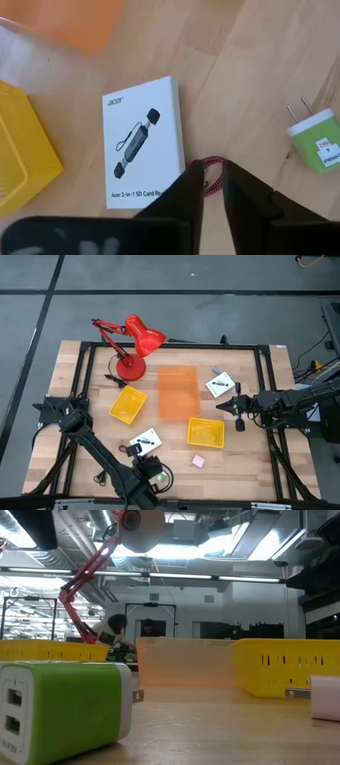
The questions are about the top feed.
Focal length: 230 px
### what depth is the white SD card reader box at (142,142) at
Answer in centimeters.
21.3 cm

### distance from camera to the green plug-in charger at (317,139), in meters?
0.156 m

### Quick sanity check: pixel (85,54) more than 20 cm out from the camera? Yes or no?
yes

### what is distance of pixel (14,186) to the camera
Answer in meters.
0.292 m

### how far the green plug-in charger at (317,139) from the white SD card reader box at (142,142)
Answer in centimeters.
14.2 cm

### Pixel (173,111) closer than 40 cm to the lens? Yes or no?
yes

